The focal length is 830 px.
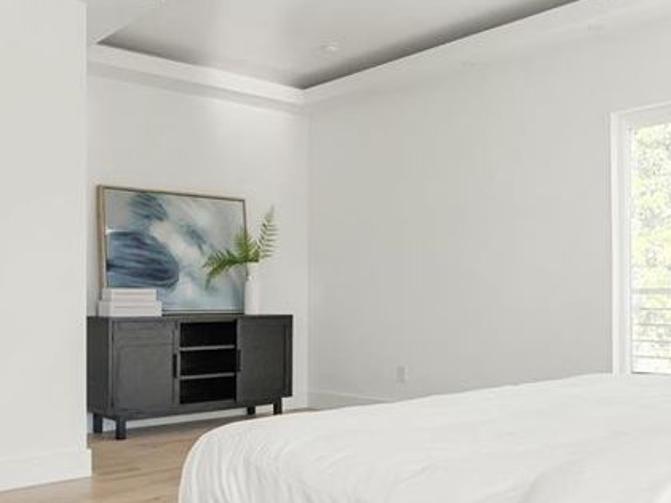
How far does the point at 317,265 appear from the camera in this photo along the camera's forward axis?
6658mm

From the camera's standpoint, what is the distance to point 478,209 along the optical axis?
17.8 feet

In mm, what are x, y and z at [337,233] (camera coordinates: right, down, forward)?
(17, -137, 6482)

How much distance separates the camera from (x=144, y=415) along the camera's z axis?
518 centimetres

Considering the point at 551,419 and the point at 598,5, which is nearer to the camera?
the point at 551,419

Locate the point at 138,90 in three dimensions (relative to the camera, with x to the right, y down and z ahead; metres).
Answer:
(-1.38, -1.13, 5.79)

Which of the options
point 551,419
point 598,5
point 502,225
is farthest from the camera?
point 502,225

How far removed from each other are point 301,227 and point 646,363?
300 centimetres

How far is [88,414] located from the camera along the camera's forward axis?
216 inches

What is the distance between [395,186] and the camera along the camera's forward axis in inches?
236

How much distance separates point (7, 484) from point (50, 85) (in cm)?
198

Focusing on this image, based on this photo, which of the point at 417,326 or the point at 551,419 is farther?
the point at 417,326

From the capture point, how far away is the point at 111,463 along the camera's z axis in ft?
14.7

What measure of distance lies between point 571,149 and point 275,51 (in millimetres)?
2121

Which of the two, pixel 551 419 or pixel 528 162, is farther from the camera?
pixel 528 162

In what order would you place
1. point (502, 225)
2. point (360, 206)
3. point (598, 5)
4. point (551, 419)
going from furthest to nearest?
point (360, 206), point (502, 225), point (598, 5), point (551, 419)

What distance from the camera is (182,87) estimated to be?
594 cm

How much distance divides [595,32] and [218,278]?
304 cm

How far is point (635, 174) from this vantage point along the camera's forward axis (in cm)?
478

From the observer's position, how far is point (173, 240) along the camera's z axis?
5852 mm

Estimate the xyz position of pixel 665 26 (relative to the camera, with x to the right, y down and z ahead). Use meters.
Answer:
(1.79, -1.22, 4.53)

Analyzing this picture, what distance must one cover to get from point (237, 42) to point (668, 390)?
150 inches

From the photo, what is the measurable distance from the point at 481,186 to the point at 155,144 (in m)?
2.30
